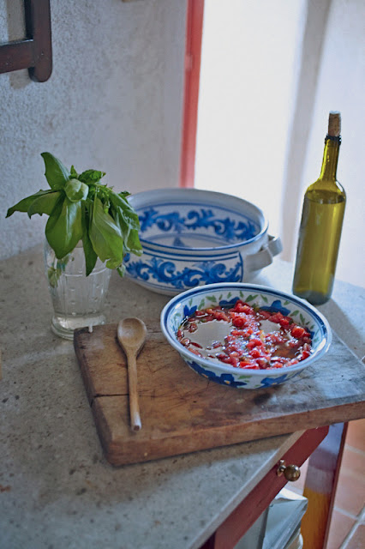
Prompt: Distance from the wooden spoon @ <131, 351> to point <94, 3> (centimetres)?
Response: 67.9 centimetres

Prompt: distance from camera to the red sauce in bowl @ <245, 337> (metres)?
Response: 1.401 metres

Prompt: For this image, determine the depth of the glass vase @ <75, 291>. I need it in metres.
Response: 1.456 metres

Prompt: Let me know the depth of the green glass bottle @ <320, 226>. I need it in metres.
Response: 1.562 metres

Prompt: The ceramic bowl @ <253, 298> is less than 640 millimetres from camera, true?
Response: No

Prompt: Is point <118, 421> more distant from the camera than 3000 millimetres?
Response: No

